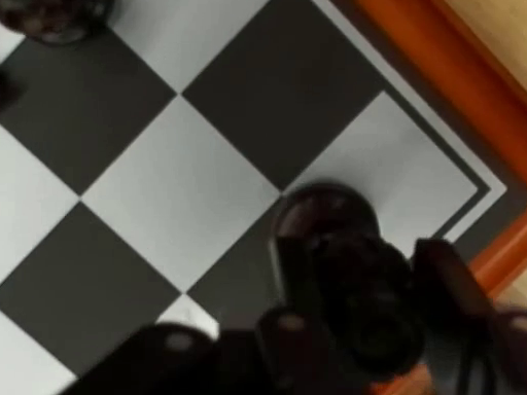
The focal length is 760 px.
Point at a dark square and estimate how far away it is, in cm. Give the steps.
Location: (85, 291)
Edge pixels: (40, 343), (129, 247)
Span in the image = sqrt((129 - 40)**2 + (343 - 247)**2) = 131 px
Actual span ~ 3.9 cm
Distance = focal length * actual span / span in the image = 760 * 3.9 / 131 = 22.6 cm
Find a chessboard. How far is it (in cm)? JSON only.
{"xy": [76, 229], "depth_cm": 21.3}
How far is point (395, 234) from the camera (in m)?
0.217
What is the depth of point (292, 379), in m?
0.105
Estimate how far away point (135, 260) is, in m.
0.216
